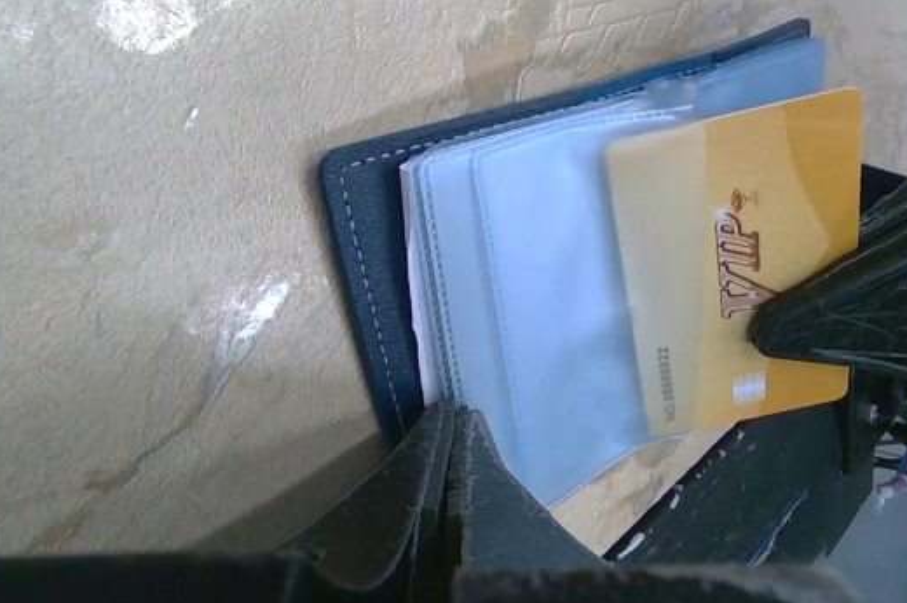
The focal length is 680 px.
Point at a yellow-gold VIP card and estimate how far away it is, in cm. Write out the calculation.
Position in the image: (736, 206)
Edges: (627, 282), (854, 246)
Size in pixels = sqrt((854 - 627)^2 + (282 - 246)^2) = 230 px
Real size ≈ 5.2 cm
Depth = focal length * real size / size in pixels = 680 * 5.2 / 230 = 15.4 cm
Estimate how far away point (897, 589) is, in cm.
48.2
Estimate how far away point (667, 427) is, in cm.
17.9
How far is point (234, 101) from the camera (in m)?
0.111
